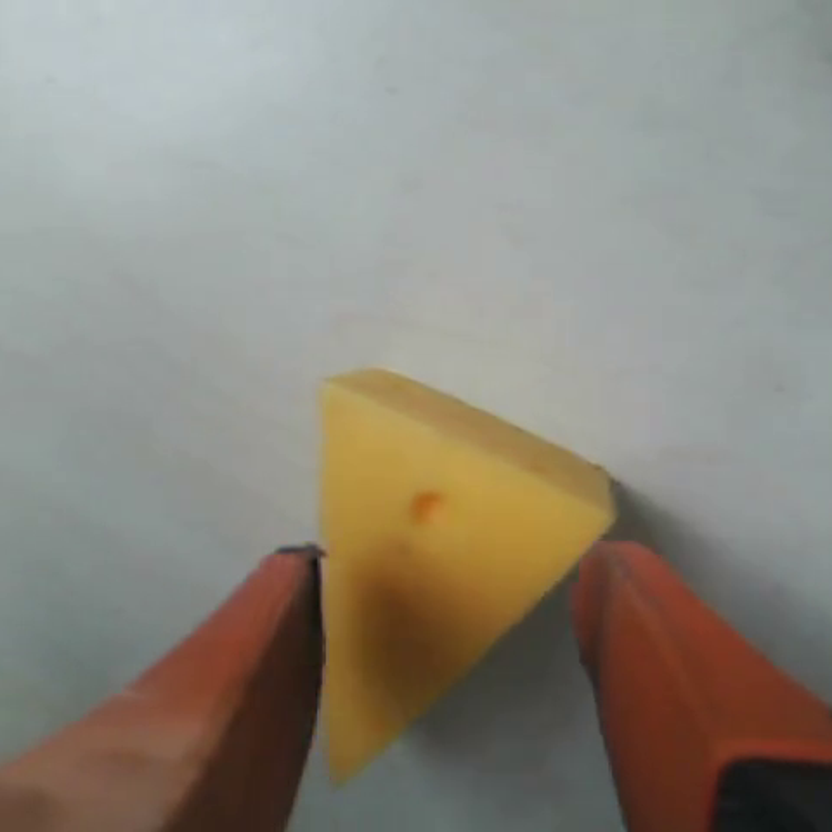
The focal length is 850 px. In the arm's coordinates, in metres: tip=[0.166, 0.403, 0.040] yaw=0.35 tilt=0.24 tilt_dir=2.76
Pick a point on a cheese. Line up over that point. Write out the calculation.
Cheese: at (435, 522)
Going straight down, the gripper lands at: (479, 558)
Offset right in the image ≈ -0.008 m
Offset up in the image ≈ 0.005 m
Image right, in the arm's axes = (cos(yaw), sin(yaw)) = (cos(0.35), sin(0.35)) = (0.939, 0.343)
Image up, in the arm's axes = (-sin(yaw), cos(yaw)) = (-0.343, 0.939)
Move = offset right · image right + offset up · image up = -0.008 · (0.939, 0.343) + 0.005 · (-0.343, 0.939) = (-0.009, 0.002) m
New position = tip + move = (0.166, 0.403) + (-0.009, 0.002) = (0.157, 0.405) m
Distance to move = √((-0.009)² + 0.002²) = 0.009 m
Lined up before moving (within 0.02 m)? 0.009 < 0.02, so yes
